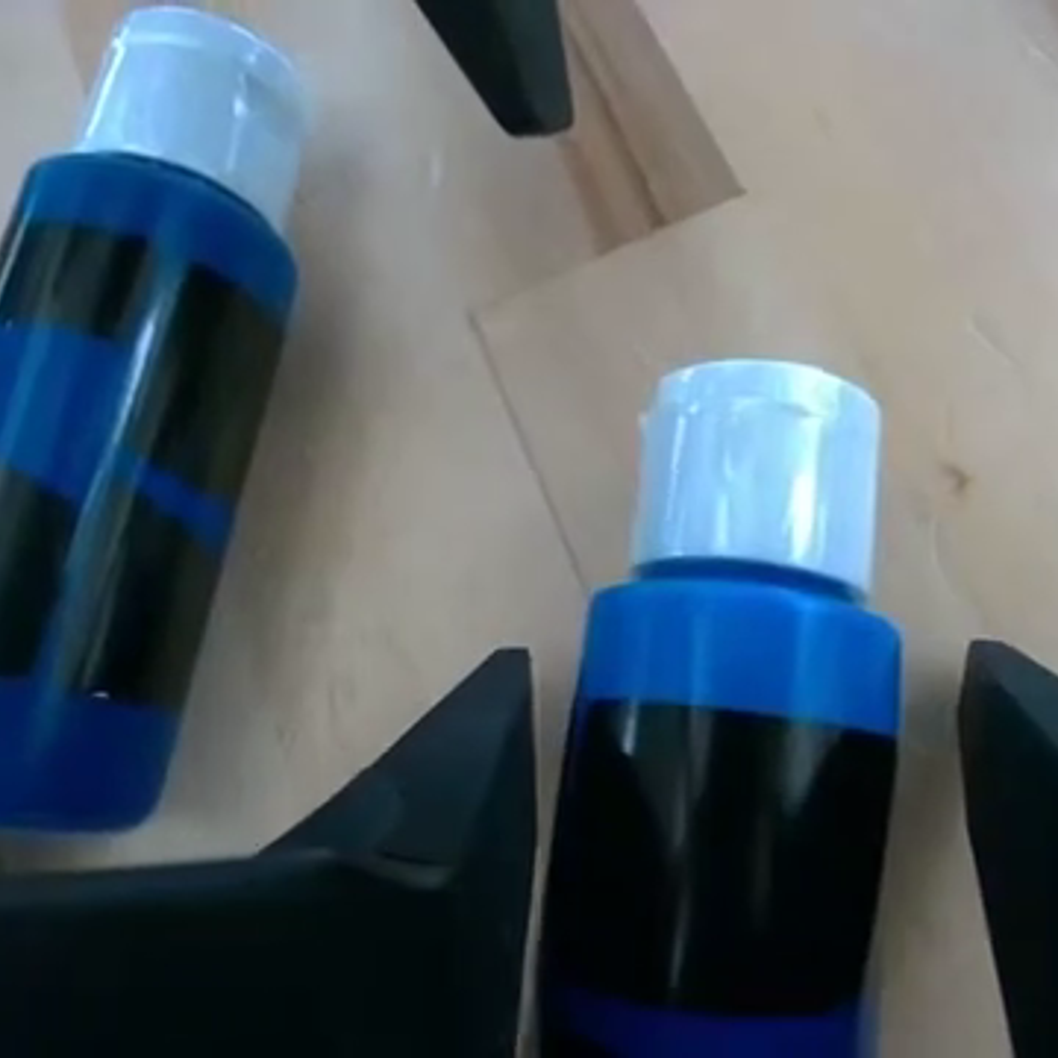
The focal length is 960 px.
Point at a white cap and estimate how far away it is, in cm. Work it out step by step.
Location: (762, 430)
Edge pixels: (643, 459), (877, 482)
Span in pixels = sqrt((877 - 643)**2 + (482 - 459)**2) = 235 px
Actual span ~ 2.5 cm
Depth = focal length * actual span / span in pixels = 960 * 2.5 / 235 = 10.2 cm
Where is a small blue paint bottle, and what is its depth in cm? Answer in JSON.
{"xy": [730, 759], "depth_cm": 8.7}
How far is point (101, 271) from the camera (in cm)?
11.1
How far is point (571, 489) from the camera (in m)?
0.128
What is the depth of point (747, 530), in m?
0.094
